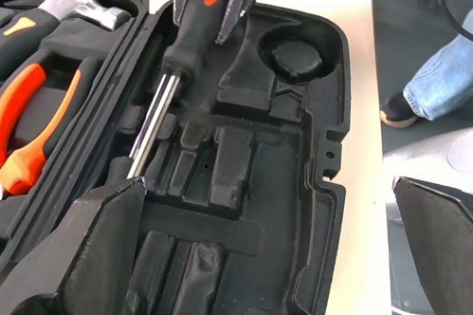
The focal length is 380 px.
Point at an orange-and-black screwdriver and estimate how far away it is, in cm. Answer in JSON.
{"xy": [206, 8], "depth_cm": 21.8}
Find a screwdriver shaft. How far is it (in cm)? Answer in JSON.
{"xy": [170, 82], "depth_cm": 21.3}
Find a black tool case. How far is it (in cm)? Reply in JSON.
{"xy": [239, 221], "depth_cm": 21.3}
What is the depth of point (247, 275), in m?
0.198
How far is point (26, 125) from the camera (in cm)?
22.5
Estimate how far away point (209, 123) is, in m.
0.243
